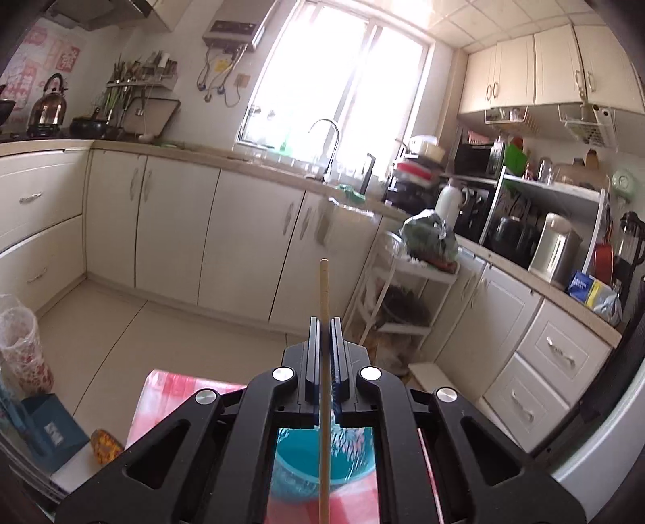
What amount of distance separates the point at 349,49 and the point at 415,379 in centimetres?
203.1

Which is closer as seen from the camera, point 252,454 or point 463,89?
point 252,454

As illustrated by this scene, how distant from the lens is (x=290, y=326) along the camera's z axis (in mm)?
1233

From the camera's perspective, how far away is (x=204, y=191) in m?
0.929

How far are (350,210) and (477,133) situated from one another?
4.317 feet

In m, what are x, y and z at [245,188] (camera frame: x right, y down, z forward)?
(-0.310, -0.304, 0.959)

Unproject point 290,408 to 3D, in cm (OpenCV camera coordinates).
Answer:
(-1.0, 4.6, 6.8)

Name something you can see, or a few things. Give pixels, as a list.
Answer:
- single wooden chopstick [323,290]
- blue plastic basket [306,464]

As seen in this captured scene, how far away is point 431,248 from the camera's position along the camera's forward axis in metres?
0.901

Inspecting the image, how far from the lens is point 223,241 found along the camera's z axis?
1.021 metres

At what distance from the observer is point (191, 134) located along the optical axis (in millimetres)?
1242

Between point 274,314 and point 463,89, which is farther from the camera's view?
point 463,89

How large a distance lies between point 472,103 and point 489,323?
57.90 inches

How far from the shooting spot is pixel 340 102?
1.425m

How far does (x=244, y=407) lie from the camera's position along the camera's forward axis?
6.1cm

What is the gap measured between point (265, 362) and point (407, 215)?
95.2 centimetres

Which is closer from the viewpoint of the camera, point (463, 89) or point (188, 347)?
point (188, 347)

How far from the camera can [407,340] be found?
3.808 feet
